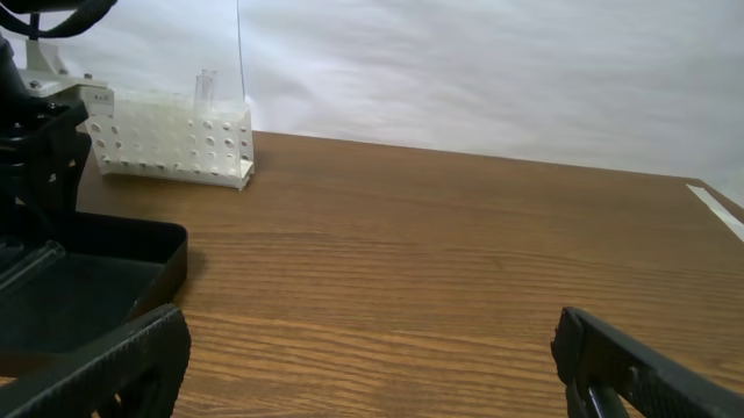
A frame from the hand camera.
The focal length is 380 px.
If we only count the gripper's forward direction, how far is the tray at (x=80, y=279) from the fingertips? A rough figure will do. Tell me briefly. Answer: About 179 mm along the axis.
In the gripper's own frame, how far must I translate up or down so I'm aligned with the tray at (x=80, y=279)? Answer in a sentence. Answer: It's 130 mm down.
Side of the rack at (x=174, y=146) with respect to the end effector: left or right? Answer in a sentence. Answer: I'm going with left.
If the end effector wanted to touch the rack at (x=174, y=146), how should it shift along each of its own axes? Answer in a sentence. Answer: It's 239 mm left, 71 mm down and 357 mm forward in the gripper's frame.
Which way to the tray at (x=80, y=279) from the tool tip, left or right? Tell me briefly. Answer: From what I can see, left.
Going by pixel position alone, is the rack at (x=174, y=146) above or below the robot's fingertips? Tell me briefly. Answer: In the image, the rack at (x=174, y=146) is above the robot's fingertips.
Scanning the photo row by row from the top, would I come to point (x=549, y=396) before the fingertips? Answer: No.
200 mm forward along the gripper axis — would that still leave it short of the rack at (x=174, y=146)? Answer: Yes.
